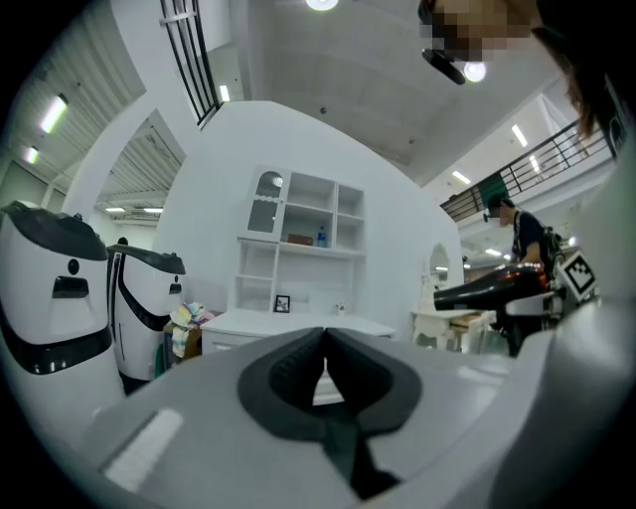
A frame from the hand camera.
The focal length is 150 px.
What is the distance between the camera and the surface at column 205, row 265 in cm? Around 119 centimetres.
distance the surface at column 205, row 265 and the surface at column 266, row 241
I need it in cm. Around 74 centimetres.
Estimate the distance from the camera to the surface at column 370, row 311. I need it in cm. Around 136 centimetres.
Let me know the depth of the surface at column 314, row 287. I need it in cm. Around 133 centimetres.
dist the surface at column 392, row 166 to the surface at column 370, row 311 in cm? Around 200 centimetres.
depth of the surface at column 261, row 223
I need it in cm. Around 105 centimetres.
